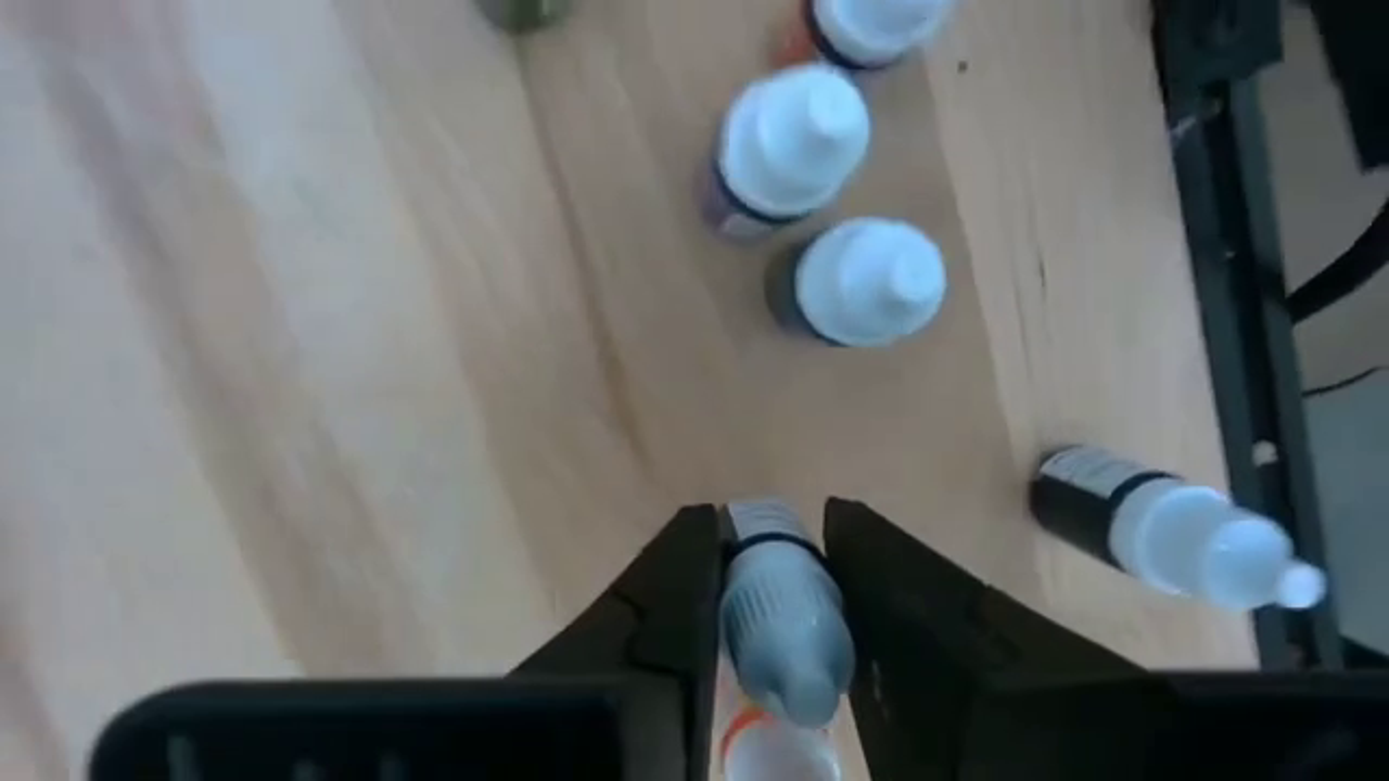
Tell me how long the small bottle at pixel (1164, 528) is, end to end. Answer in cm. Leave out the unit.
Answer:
4.8
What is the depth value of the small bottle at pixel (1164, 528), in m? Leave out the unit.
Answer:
0.106
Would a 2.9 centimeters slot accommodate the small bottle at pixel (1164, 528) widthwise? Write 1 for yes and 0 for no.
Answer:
1
